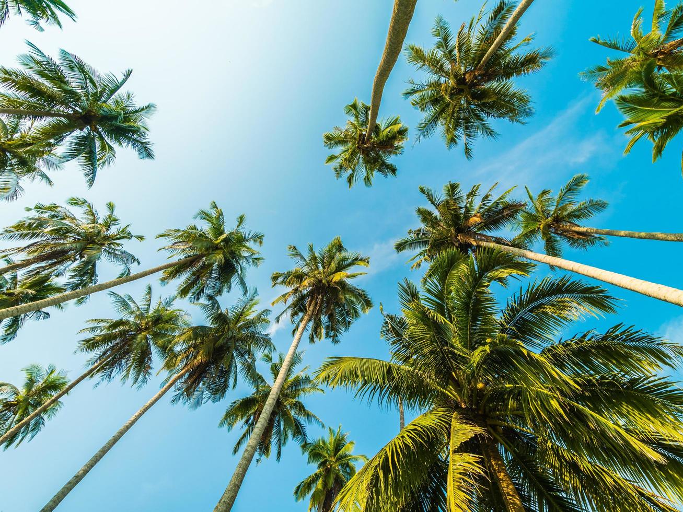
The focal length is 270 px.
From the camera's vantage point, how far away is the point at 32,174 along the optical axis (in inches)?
525

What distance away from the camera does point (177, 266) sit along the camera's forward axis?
1665 centimetres

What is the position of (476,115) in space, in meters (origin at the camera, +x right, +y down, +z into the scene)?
(7.76, -8.01, 15.67)

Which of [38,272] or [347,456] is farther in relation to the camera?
[347,456]

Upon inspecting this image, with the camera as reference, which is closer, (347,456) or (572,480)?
(572,480)

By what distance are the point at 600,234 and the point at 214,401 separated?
73.8ft

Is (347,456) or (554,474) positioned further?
(347,456)

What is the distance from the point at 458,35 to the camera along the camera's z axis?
13385 mm

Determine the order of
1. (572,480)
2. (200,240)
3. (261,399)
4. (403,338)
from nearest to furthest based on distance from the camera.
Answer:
(572,480), (403,338), (200,240), (261,399)

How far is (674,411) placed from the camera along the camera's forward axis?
4064mm

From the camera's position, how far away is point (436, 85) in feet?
48.8

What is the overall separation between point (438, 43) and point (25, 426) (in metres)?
33.1

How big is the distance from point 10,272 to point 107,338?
7310mm

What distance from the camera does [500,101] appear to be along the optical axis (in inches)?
571

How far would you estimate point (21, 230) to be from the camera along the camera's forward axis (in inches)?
562

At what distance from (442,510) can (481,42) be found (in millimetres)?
17392

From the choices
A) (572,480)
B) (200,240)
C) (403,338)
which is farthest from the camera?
(200,240)

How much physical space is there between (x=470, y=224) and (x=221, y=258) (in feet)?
47.0

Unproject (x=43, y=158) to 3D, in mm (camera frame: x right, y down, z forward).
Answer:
(-14488, -4735, 13423)

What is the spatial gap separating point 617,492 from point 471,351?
2.76 m

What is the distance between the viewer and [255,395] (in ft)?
61.1

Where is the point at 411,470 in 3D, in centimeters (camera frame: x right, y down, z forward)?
(127, 387, 495)

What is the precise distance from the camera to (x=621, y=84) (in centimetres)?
1036
